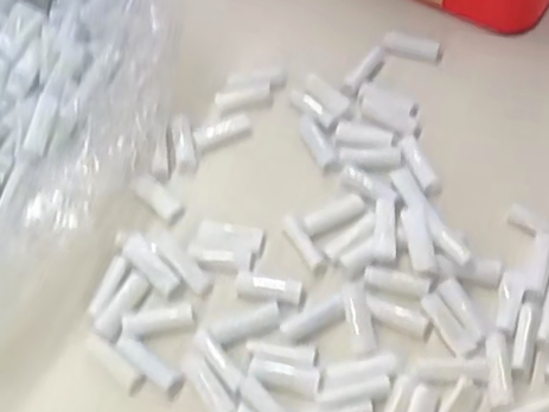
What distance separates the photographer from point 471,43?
336mm

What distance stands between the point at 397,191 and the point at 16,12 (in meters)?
0.193

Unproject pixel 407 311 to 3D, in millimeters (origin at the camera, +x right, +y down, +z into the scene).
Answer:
(50, 40, 271)

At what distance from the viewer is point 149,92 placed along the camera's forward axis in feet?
1.020

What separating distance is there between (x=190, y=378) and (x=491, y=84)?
0.192 meters

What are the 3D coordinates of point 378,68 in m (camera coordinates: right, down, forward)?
(0.049, -0.064, 0.332)

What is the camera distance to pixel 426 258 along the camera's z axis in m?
0.275

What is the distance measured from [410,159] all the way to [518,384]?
0.329 ft

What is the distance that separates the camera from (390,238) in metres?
0.277

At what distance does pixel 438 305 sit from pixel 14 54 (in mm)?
219

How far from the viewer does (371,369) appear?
25.8cm

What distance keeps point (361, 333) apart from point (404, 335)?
18 mm

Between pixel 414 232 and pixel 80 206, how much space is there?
12.8 centimetres

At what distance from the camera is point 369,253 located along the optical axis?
278 mm

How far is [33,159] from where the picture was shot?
12.11 inches

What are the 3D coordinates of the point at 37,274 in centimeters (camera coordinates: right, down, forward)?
(-9.0, 2.6, 27.8)

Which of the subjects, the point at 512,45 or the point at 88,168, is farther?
the point at 512,45

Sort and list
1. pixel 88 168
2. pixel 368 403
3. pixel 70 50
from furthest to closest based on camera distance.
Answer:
pixel 70 50, pixel 88 168, pixel 368 403

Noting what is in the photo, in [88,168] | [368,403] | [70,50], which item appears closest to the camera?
[368,403]

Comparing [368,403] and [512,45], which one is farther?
[512,45]

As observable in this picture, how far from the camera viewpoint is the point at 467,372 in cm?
25.7

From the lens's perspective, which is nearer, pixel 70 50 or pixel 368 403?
pixel 368 403

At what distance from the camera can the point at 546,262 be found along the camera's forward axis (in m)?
0.273
